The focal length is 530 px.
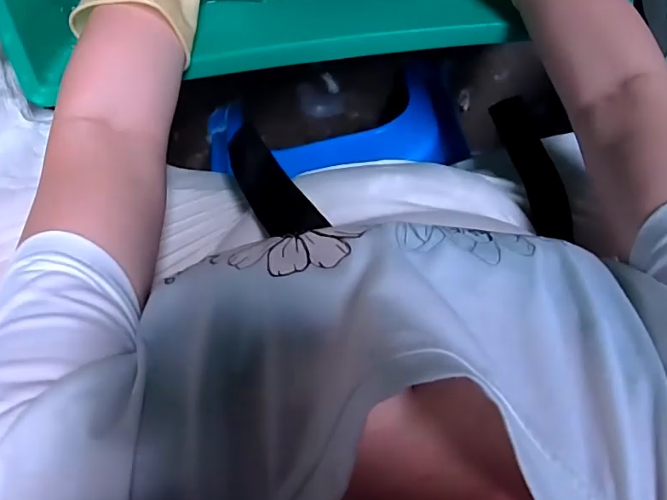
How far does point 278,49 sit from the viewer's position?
1.256 ft

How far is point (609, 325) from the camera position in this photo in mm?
200

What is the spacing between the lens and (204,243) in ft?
1.168

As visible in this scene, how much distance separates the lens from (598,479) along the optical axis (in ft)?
0.507

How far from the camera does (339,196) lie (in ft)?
1.058

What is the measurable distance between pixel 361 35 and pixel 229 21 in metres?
0.117

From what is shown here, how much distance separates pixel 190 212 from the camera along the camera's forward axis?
375mm

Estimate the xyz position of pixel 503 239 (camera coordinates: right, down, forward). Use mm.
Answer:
(87, -4, 259)

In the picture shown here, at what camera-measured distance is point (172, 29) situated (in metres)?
0.321

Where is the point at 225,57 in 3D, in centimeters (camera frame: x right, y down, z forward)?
(-8.2, -14.9, 38.0)

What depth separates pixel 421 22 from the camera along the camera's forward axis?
37.9cm

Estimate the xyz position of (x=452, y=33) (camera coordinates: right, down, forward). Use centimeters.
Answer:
(9.5, -16.5, 37.5)

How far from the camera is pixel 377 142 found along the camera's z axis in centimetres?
55.2

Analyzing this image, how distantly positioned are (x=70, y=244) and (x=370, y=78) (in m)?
0.495

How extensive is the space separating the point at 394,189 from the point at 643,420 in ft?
0.700
